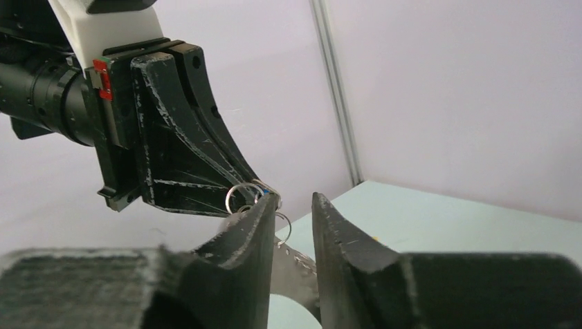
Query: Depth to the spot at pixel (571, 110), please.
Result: 48.4 cm
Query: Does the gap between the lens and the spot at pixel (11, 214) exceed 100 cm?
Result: no
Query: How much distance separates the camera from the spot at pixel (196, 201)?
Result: 20.5 cm
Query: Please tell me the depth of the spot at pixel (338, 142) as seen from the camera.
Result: 95.9 cm
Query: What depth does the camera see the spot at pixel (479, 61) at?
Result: 56.9 cm
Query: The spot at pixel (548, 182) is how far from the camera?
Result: 54.6 cm
